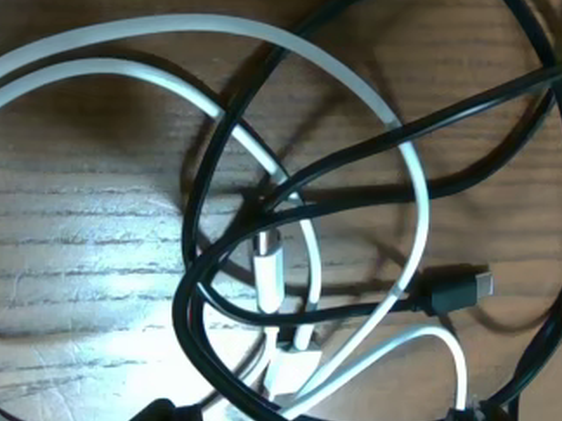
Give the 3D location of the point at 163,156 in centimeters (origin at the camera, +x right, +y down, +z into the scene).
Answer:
(-2.7, -1.2, 13.4)

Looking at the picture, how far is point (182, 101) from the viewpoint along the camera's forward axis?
131 millimetres

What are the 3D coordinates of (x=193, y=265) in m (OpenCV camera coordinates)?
(-0.021, 0.014, 0.141)

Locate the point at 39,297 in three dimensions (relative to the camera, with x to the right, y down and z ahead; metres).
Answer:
(-0.058, 0.021, 0.140)

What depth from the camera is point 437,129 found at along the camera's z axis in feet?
0.479

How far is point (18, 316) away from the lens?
0.461ft

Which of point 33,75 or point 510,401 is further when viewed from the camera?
point 510,401

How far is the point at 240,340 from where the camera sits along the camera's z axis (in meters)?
0.157

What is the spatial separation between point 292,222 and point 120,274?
4.4 cm

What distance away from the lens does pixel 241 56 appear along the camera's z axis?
130 millimetres

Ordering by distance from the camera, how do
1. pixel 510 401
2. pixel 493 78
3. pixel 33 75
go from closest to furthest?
1. pixel 33 75
2. pixel 493 78
3. pixel 510 401

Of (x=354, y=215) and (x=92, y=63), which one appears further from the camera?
(x=354, y=215)

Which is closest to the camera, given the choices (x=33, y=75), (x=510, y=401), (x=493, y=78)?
(x=33, y=75)

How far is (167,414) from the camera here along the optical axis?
0.302 ft

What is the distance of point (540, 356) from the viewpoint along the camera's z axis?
0.180 m

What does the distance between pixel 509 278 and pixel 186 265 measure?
0.098m

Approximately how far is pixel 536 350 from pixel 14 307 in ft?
0.517

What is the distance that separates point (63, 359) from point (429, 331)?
0.103 metres

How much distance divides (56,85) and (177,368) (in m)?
0.079

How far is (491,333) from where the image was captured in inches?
6.90

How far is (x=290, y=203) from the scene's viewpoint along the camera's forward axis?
0.473 feet

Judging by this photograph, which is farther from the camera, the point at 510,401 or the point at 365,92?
the point at 510,401

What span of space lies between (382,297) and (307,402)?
0.130 ft
